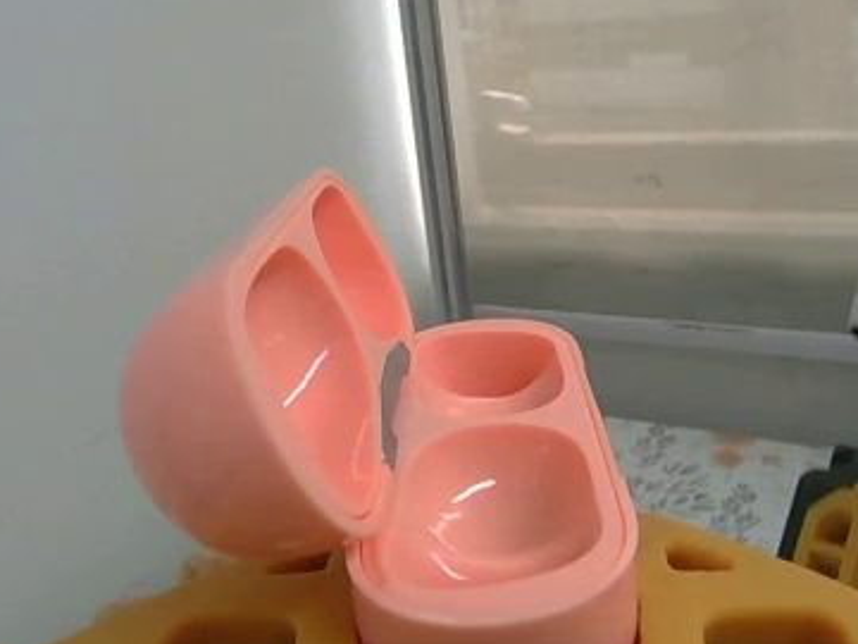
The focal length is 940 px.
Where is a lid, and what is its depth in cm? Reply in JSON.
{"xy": [249, 394], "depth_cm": 5.7}
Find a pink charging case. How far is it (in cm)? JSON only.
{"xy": [492, 545], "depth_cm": 6.9}
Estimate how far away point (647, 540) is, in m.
0.08
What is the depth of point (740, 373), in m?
0.96
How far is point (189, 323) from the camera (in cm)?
6.2
